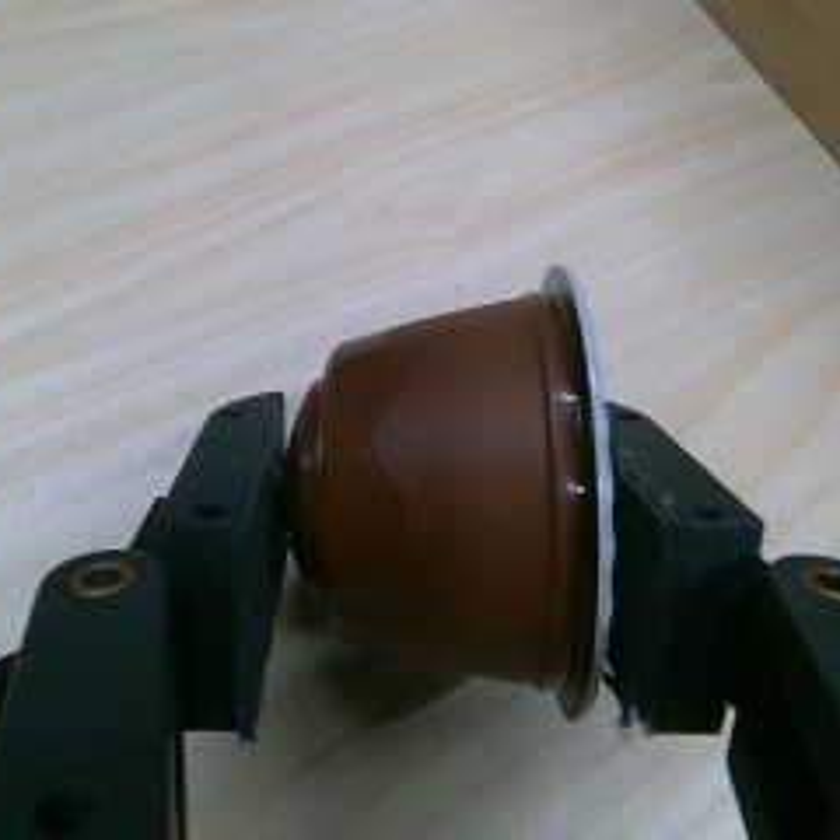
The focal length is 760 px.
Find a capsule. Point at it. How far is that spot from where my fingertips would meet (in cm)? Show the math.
Where the fingertips would meet: at (421, 470), depth ≈ 11.4 cm
Capsule: at (449, 509), depth ≈ 7.6 cm
Forward = object depth - fingertip depth = 7.6 - 11.4 = -3.8 cm
Right of the fingertips ≈ 0.0 cm
Down from the fingertips ≈ 0.1 cm
Total distance = √(forward² + right² + down²) = √((-3.8)² + 0.0² + 0.1²) = 3.8 cm
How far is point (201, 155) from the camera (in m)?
0.151
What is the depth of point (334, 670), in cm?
11.3
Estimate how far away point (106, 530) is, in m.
0.119
